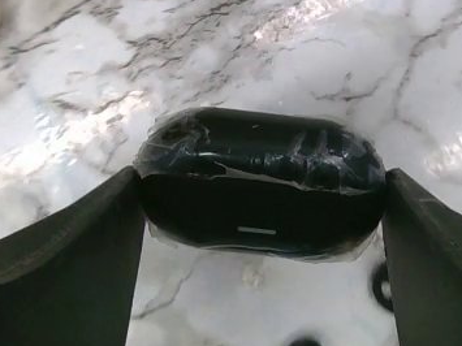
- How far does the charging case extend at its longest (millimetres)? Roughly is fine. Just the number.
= 64
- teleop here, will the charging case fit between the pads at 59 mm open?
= yes
